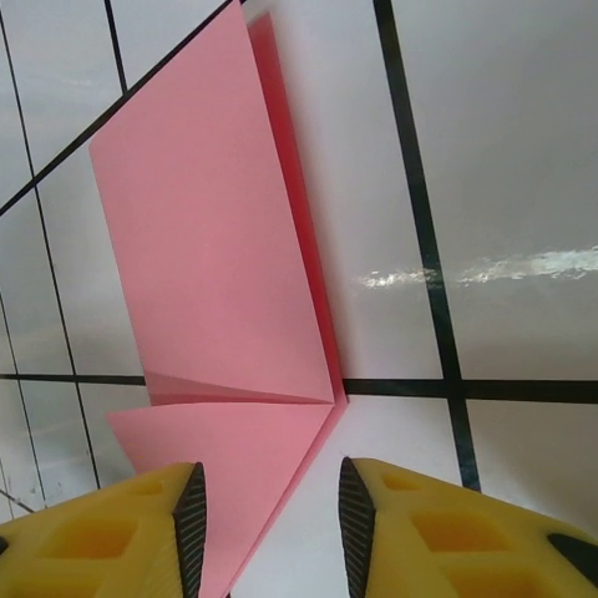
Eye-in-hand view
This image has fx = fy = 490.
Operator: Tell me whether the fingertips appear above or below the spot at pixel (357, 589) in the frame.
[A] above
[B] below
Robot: A
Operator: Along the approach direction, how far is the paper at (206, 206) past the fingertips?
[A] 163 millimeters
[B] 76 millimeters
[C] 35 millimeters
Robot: B
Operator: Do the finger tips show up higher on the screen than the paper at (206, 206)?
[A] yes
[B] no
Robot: B
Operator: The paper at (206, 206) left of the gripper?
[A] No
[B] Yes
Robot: B
